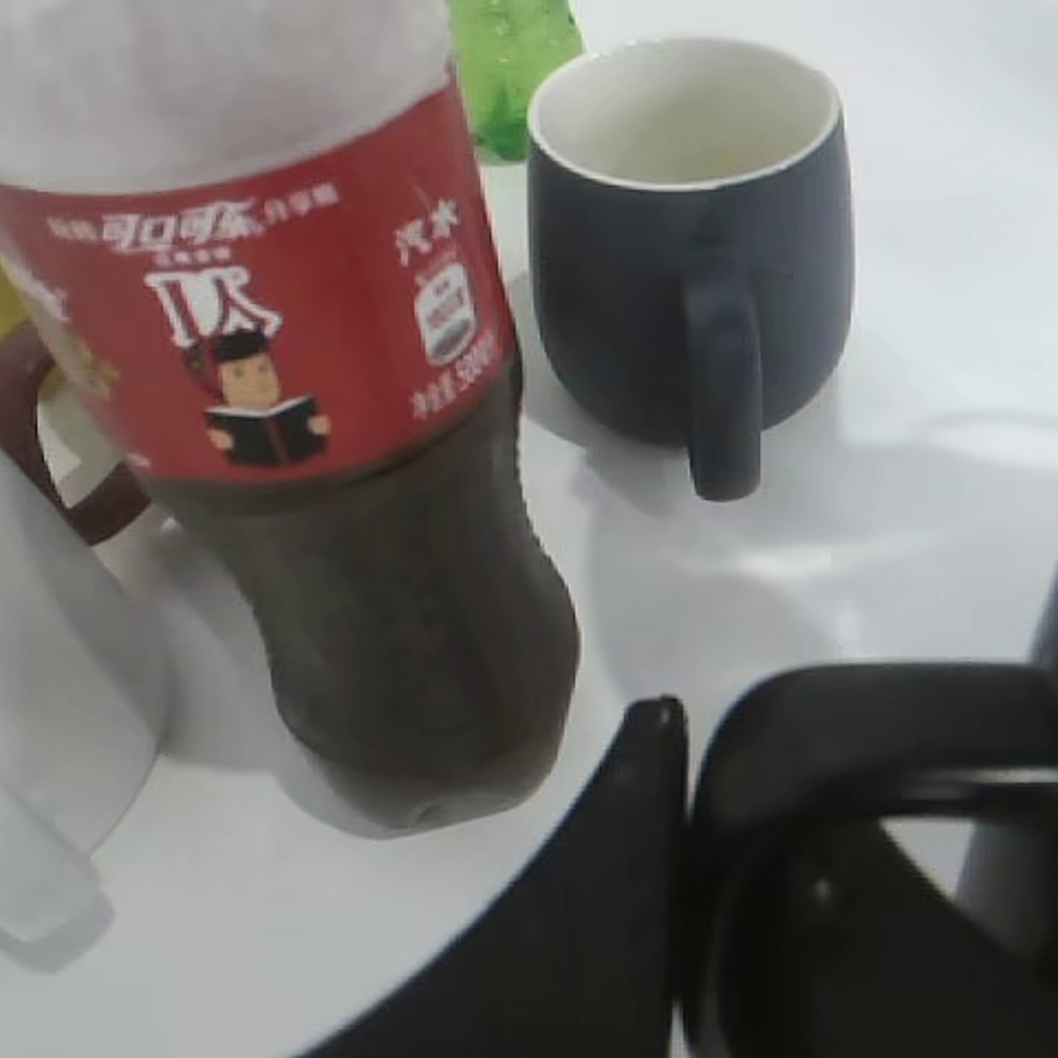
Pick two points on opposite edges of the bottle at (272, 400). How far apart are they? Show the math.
Physical size ≈ 5.2 cm
Opposite edges: (112, 435), (515, 349)
Size in the image = √((515 - 112)² + (435 - 349)²) = 412 px
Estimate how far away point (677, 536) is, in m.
0.276
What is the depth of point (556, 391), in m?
0.316
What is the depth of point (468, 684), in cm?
19.0
